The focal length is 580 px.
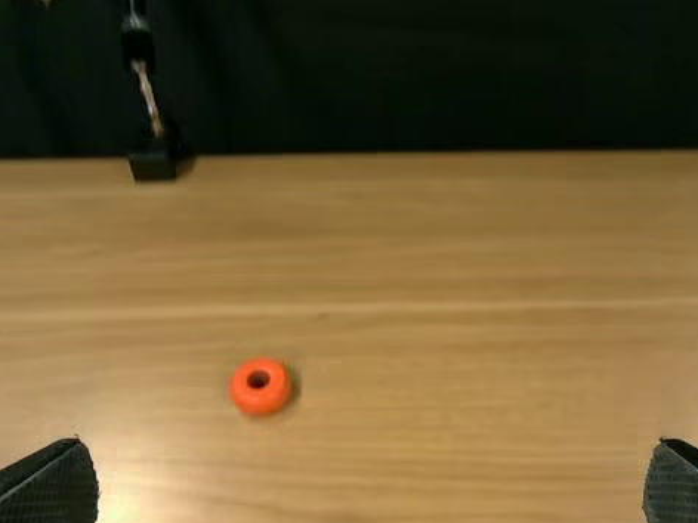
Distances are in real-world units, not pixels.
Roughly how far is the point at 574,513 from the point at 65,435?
1.146ft

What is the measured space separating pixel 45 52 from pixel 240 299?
0.443m

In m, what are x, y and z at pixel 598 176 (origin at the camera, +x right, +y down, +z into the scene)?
(0.269, -0.092, 0.609)

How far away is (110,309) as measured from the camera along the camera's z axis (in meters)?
0.499

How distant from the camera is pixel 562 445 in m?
0.387

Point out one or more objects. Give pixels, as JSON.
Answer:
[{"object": "orange ring", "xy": [261, 386]}]

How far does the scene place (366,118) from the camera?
2.452ft

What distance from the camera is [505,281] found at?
503 millimetres

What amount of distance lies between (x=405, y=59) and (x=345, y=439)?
0.475 metres

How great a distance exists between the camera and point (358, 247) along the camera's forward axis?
1.779ft

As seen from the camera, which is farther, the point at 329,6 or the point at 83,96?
the point at 83,96

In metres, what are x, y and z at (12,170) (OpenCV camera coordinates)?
(-0.383, -0.104, 0.662)

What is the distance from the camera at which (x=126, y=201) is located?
611mm

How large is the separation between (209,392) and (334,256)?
6.75 inches

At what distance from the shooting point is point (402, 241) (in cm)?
54.7

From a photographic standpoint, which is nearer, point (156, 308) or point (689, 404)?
point (689, 404)

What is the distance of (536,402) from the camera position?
16.23 inches

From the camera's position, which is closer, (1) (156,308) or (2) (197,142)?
(1) (156,308)
